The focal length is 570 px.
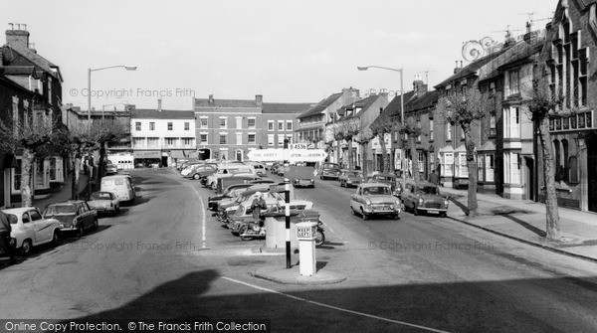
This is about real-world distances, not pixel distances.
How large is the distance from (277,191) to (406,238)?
25.8 feet

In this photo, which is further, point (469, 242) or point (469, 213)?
point (469, 213)

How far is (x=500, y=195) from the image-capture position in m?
39.7

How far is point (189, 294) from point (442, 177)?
39364mm

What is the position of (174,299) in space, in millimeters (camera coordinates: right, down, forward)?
(-2727, 2935, 12602)

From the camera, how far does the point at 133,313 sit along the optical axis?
11.4m

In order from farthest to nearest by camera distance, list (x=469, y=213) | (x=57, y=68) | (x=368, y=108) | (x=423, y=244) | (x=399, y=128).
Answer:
1. (x=368, y=108)
2. (x=57, y=68)
3. (x=399, y=128)
4. (x=469, y=213)
5. (x=423, y=244)

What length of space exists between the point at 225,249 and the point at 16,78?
96.3 feet

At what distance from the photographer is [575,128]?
29422 millimetres

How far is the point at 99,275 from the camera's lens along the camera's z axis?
15812 millimetres

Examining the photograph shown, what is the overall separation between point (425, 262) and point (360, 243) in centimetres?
475

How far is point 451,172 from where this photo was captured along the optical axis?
48.4m

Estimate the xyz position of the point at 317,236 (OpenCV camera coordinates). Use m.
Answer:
(0.73, 2.63, 21.58)

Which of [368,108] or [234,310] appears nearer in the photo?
[234,310]

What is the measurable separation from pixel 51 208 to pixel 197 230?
6547 mm

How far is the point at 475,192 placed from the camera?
29.6 m

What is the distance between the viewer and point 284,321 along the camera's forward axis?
10.8 meters

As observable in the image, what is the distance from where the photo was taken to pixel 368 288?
45.2 ft

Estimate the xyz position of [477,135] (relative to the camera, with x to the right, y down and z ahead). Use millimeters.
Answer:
(13805, -2384, 44250)

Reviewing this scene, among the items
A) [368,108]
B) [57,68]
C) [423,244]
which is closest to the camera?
[423,244]

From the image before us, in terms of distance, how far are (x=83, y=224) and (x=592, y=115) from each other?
24843 millimetres

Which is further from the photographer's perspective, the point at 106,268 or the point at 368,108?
the point at 368,108

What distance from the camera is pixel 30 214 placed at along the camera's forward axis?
21.6m
